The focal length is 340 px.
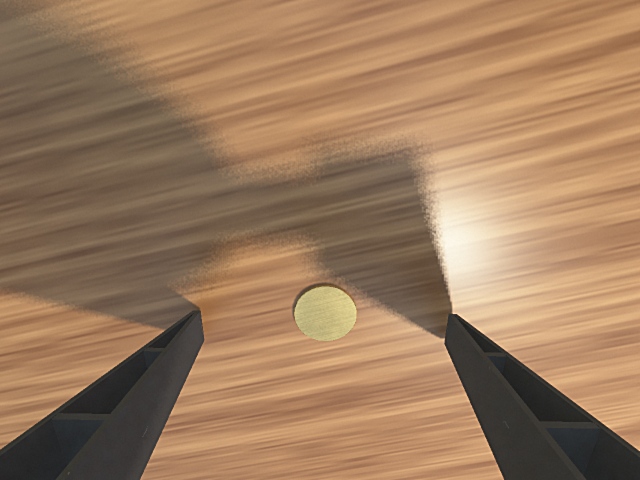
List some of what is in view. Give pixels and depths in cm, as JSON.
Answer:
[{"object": "coin", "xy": [325, 312], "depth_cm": 13.1}]

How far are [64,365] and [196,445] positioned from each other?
2.63 inches

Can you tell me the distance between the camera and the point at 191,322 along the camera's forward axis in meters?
0.123

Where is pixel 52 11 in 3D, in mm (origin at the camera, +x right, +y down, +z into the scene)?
(-77, -66, 99)

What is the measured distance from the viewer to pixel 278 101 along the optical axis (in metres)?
0.107

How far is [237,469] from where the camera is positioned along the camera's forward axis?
0.163m

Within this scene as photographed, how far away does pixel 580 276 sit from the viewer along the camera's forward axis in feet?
0.417

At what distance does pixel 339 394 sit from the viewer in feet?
0.482

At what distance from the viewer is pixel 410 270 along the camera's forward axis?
127 millimetres

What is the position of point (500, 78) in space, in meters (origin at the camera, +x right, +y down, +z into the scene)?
(0.055, -0.049, 0.105)

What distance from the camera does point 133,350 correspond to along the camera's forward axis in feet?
0.459

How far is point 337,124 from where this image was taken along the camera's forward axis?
0.110m
